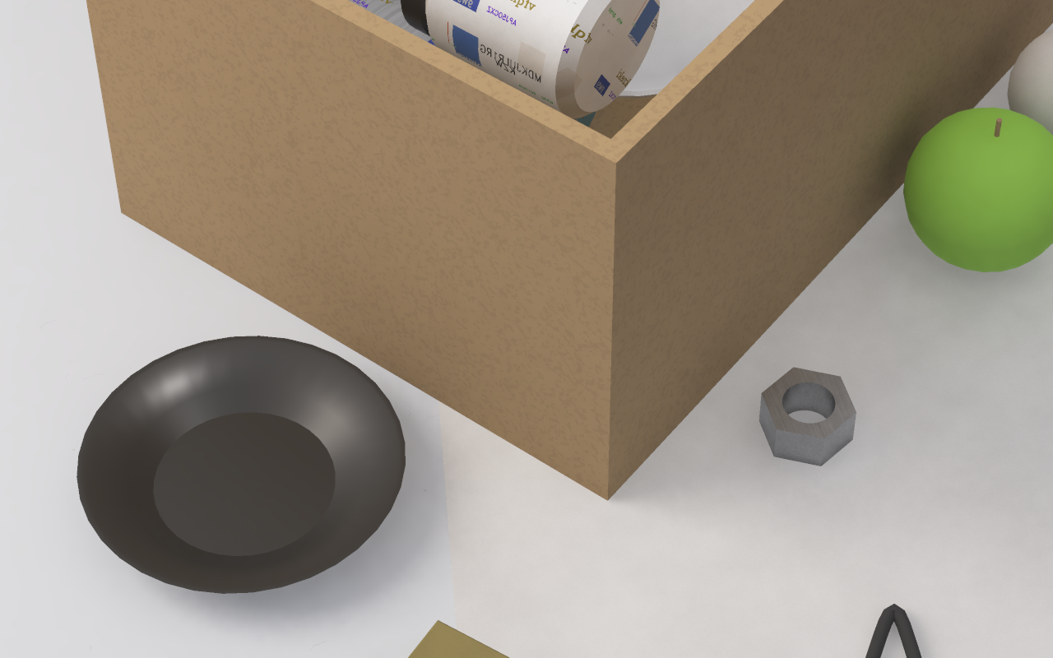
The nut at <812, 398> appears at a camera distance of 1.33 m.
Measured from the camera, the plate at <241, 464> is 1.32 m away.
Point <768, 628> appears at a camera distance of 1.26 m.
